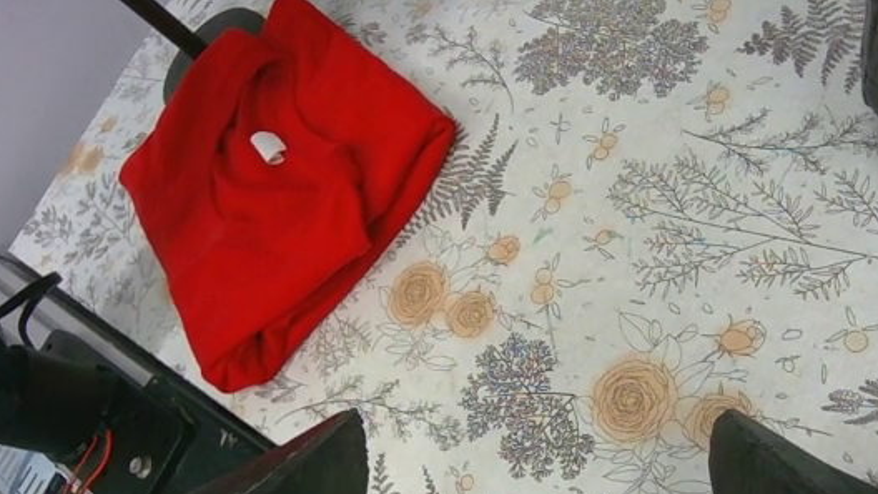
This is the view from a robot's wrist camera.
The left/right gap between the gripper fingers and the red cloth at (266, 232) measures 16.6 centimetres left.
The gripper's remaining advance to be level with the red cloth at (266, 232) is 24.8 centimetres.
